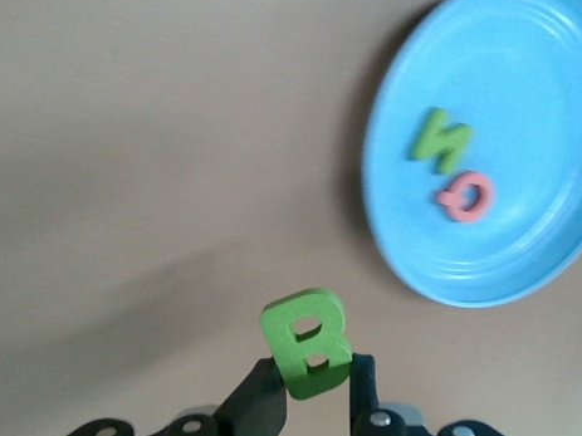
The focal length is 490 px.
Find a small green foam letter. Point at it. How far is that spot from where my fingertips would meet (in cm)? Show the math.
Where the fingertips would meet: at (311, 382), depth: about 16.4 cm
Small green foam letter: at (306, 378), depth: about 15.0 cm
Ahead = object depth - fingertip depth = 15.0 - 16.4 = -1.4 cm
Right of the fingertips: about -0.1 cm
Down from the fingertips: about -0.6 cm
Total distance = sqrt(ahead^2 + right^2 + down^2) = sqrt((-1.4)^2 + (-0.1)^2 + (-0.6)^2) = 1.5 cm
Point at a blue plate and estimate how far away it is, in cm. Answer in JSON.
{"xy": [521, 59], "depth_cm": 28.9}
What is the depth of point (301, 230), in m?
0.266
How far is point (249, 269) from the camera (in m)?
0.259
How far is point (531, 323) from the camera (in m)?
0.370
